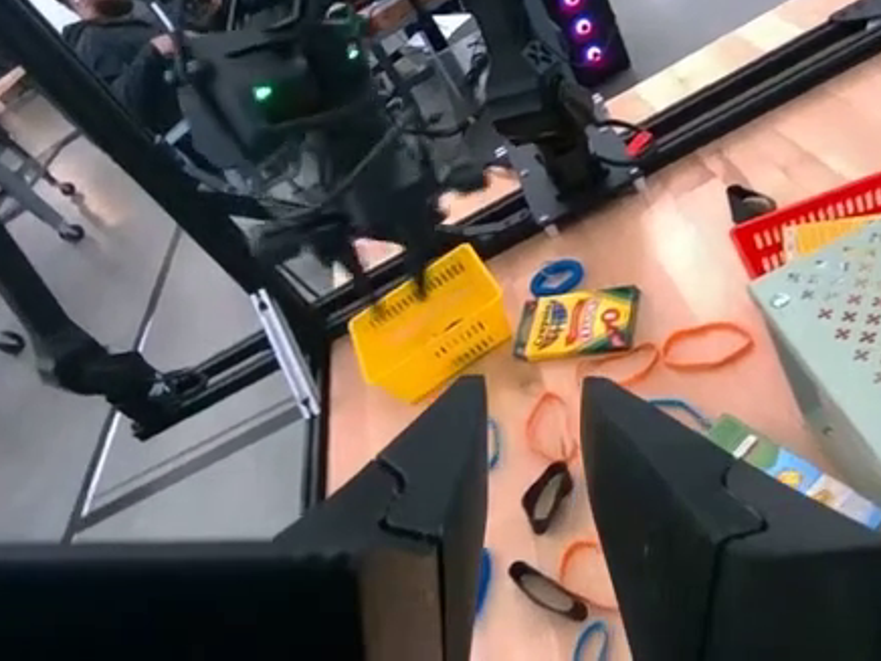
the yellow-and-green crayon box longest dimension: 5 in
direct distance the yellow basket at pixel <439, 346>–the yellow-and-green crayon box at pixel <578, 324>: 5 in
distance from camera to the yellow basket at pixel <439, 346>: 25 in
